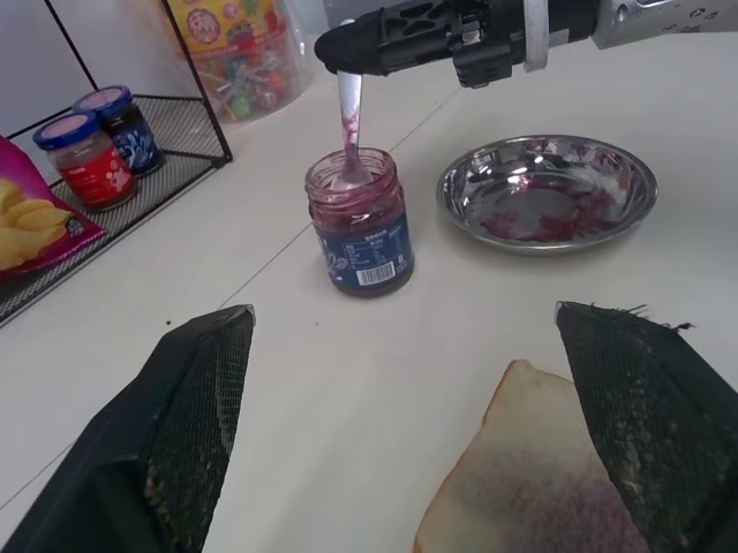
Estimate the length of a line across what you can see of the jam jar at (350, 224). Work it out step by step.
Physical size ≈ 5.3 cm
Opposite edges: (317, 230), (405, 216)
Size in pixels = √((405 - 317)² + (230 - 216)²) = 89 px
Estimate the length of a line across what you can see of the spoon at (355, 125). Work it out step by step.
Physical size ≈ 6.4 cm
Opposite edges: (352, 187), (358, 75)
Size in pixels = √((358 - 352)² + (187 - 75)²) = 112 px
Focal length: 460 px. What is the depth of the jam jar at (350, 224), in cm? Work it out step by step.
Depth = focal length × physical size / size in pixels = 460 × 5.3 / 89 = 27.4 cm
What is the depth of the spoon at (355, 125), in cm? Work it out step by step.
Depth = focal length × physical size / size in pixels = 460 × 6.4 / 112 = 26.3 cm
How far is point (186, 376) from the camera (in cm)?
6.7
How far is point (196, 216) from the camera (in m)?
0.431
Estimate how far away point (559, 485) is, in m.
0.184
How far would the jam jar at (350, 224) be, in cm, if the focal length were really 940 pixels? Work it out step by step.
Depth = focal length × physical size / size in pixels = 940 × 5.3 / 89 = 56.0 cm
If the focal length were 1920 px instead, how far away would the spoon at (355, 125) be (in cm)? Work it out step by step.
Depth = focal length × physical size / size in pixels = 1920 × 6.4 / 112 = 109.7 cm
